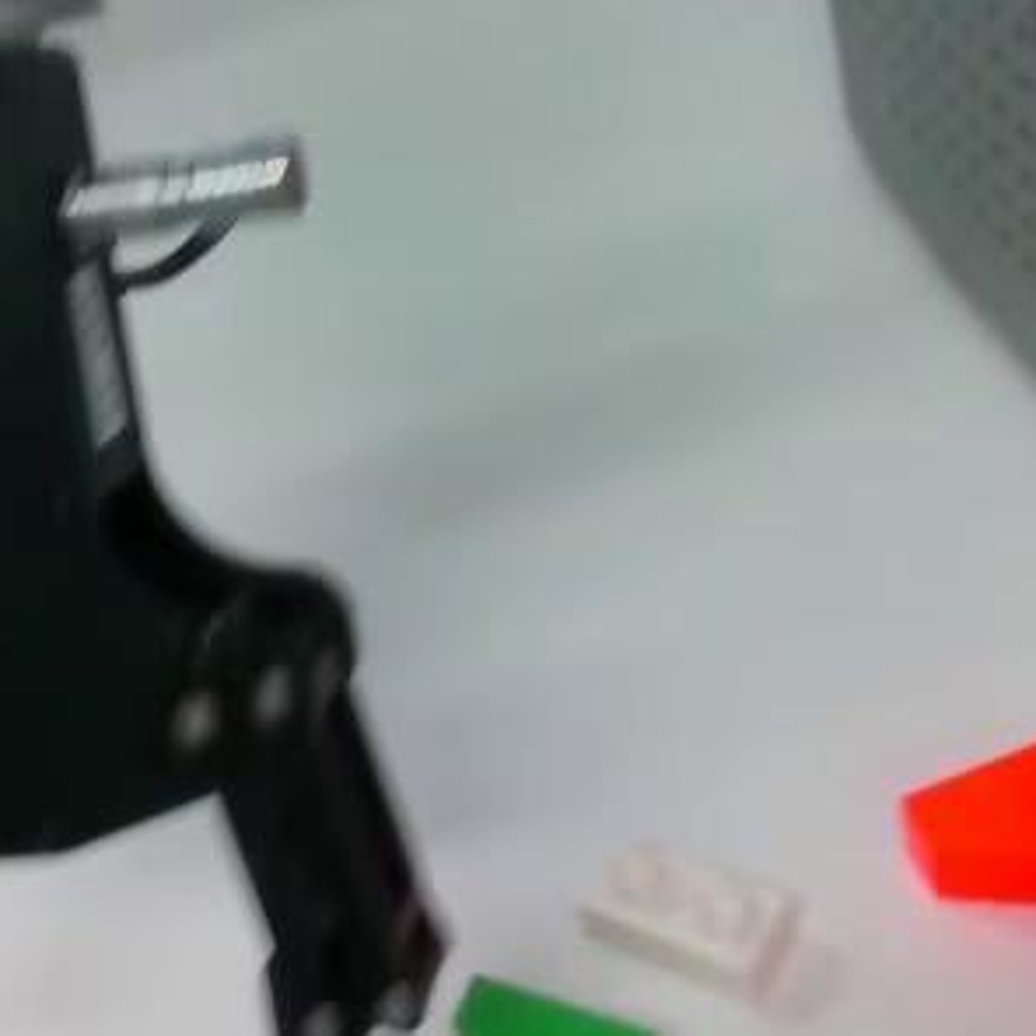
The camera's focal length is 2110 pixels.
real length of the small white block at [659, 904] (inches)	1.2
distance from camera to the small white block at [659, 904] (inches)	13.4
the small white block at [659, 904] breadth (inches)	0.7
